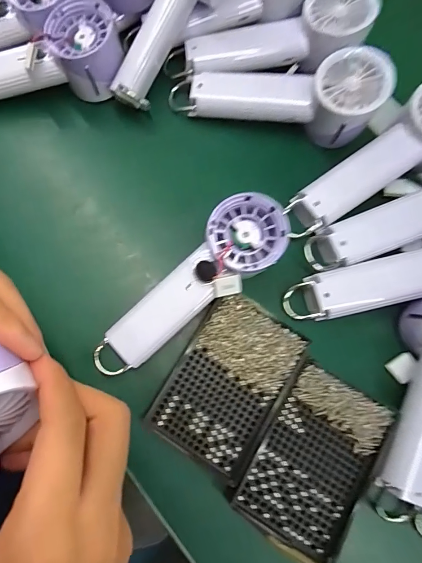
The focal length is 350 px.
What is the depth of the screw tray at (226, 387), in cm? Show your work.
Opposite edges: (270, 315), (185, 453)
Physical size: about 13.9 cm
Size in pixels = sqrt((270 - 185)^2 + (453 - 315)^2) = 162 px
Distance from the camera = focal length * physical size / size in pixels = 350 * 13.9 / 162 = 30.0 cm
